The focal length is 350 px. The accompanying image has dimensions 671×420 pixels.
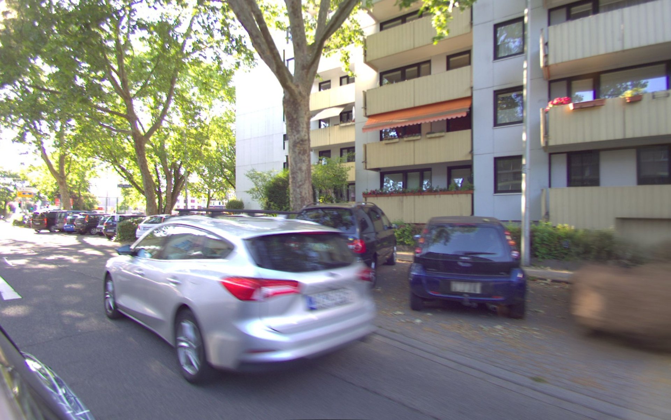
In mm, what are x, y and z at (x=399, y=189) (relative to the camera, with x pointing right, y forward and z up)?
(3350, 16943, 904)

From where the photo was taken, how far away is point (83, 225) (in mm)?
25115

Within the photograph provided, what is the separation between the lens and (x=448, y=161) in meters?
17.5

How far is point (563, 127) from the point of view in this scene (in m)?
11.9

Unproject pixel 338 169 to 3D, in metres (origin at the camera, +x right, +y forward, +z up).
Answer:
(0.48, 20.12, 2.17)

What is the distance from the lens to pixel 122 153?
4164 cm

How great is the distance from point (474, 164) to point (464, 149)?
180cm

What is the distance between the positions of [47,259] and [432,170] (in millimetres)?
16239

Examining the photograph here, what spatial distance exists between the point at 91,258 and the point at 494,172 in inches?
614

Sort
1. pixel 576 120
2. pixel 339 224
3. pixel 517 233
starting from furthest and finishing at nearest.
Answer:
pixel 576 120, pixel 517 233, pixel 339 224

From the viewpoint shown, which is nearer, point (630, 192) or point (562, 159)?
point (630, 192)

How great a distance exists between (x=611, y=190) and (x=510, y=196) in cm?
353

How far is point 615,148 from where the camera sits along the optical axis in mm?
14450

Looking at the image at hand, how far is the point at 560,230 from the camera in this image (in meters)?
9.05

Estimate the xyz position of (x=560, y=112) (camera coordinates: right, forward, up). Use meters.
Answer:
(7.84, 11.90, 3.18)

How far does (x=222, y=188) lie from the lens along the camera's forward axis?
68184mm

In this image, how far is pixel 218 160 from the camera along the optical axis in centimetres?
5322

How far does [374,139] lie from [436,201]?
5.64 meters

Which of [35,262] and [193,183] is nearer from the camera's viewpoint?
[35,262]

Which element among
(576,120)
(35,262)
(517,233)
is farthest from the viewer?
(576,120)

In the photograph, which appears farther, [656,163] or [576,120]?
[656,163]

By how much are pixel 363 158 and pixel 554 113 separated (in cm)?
1000

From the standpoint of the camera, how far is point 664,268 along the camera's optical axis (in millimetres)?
3505
